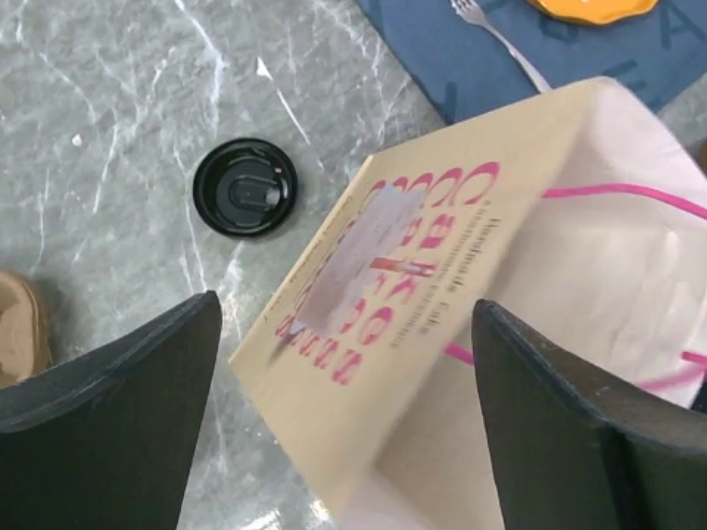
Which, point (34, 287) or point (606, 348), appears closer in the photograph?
point (606, 348)

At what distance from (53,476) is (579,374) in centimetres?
7.7

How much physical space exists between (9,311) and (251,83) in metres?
0.278

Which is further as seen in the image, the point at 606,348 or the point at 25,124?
the point at 25,124

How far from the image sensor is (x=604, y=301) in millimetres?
294

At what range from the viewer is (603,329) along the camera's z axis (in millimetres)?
294

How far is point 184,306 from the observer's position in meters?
0.132

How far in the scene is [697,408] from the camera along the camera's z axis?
1.685ft

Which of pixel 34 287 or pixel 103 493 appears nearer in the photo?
pixel 103 493

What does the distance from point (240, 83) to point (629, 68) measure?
38.2 centimetres

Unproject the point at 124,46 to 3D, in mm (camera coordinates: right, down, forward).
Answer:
(-211, -202, 524)

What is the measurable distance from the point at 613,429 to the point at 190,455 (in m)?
0.091

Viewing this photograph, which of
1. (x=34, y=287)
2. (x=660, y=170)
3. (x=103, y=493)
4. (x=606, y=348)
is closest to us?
(x=103, y=493)

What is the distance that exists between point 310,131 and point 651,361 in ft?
1.144

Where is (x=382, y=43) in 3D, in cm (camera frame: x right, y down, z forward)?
(2.8, -21.3, 54.3)

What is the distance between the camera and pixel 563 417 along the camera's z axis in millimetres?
80

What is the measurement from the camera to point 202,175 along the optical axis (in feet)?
1.621

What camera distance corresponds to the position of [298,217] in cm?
51.4

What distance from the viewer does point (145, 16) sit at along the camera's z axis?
0.530 metres

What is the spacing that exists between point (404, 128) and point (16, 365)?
1.245 feet

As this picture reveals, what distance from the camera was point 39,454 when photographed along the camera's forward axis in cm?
7.1

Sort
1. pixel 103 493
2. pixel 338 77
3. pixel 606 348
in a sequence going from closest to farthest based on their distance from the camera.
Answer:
pixel 103 493
pixel 606 348
pixel 338 77

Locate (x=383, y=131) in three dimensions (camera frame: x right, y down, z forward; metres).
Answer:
(0.028, -0.124, 0.531)
